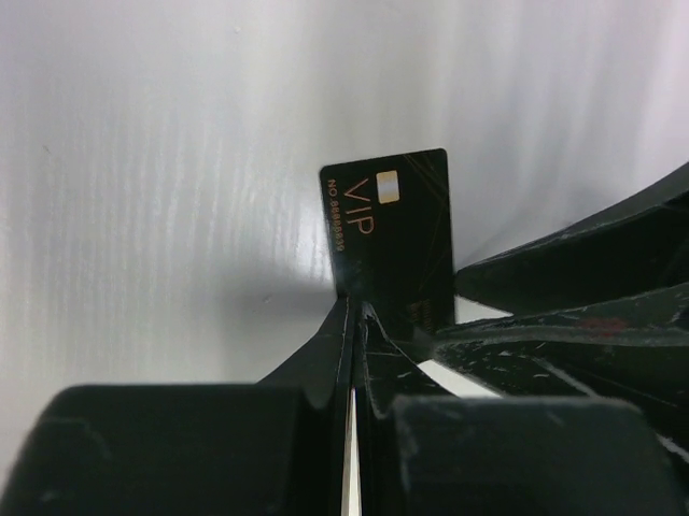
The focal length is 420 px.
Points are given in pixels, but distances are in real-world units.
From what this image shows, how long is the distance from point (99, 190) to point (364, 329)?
0.262 ft

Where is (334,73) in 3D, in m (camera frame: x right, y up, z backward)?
(-0.005, 0.059, -0.134)

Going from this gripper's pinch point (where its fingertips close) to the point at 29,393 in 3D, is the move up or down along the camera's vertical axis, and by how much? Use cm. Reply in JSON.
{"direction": "down", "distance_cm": 1.8}

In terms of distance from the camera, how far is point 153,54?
0.110m

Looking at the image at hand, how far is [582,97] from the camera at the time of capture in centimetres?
18.8

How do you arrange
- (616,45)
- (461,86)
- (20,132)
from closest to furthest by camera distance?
(20,132), (461,86), (616,45)

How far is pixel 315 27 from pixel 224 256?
76 millimetres

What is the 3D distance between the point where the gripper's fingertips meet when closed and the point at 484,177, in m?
0.078

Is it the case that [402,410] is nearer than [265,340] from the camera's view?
Yes

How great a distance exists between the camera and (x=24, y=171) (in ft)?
0.337

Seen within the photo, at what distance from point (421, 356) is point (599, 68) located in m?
0.153

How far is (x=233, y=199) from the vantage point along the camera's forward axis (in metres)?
0.127

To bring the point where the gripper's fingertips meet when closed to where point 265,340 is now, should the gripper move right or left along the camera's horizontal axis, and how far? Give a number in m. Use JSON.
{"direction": "left", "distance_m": 0.029}

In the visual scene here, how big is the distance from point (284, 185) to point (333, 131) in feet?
0.079

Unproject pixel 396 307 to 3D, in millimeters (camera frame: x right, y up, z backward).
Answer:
(18, -19, -163)

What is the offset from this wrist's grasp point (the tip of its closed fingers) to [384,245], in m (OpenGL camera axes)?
(0.012, 0.024, -0.006)

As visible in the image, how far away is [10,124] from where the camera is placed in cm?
10.0

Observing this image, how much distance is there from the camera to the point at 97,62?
0.105 m

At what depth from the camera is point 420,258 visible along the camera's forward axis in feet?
0.538

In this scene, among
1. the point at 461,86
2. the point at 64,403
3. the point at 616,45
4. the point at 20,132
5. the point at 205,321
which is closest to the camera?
the point at 64,403

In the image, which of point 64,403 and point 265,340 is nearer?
point 64,403

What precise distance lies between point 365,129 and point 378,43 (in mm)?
28

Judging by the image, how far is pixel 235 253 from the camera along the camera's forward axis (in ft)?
0.429

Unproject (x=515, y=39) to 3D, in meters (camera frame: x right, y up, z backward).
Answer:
(0.065, 0.087, -0.164)

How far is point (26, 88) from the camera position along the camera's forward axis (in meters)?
0.100

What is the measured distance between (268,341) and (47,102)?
0.090m

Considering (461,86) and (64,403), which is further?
(461,86)
